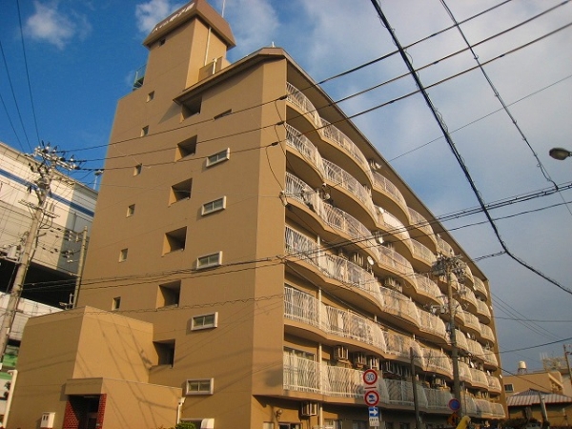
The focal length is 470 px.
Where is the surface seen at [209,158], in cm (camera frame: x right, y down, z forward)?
(-363, -264, 2212)

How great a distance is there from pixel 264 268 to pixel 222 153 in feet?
21.2

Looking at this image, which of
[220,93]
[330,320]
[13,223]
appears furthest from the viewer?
[13,223]

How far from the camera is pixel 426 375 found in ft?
101

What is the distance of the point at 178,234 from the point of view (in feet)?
73.6

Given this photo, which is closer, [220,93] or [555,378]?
[220,93]

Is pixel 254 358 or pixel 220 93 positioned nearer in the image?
pixel 254 358

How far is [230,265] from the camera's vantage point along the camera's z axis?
1869 cm

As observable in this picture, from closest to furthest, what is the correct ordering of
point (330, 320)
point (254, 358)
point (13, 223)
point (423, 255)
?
point (254, 358)
point (330, 320)
point (13, 223)
point (423, 255)

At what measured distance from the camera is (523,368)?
67375 mm

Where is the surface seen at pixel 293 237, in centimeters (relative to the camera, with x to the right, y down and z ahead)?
(29, 95, 1908)

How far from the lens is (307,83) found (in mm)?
23375

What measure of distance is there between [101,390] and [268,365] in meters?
5.61

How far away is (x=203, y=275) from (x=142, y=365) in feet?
15.6

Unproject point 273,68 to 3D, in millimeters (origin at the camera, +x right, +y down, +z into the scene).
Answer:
(-604, -6873, 21953)

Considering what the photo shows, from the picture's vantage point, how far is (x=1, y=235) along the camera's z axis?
27.4 meters

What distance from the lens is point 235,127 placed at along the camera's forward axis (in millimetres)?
21609

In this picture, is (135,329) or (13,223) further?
(13,223)

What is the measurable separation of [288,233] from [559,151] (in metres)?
10.7

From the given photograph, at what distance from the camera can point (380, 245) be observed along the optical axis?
90.4 ft

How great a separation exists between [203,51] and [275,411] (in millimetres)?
20495

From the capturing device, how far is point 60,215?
3158cm

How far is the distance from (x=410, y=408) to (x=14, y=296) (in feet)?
61.3
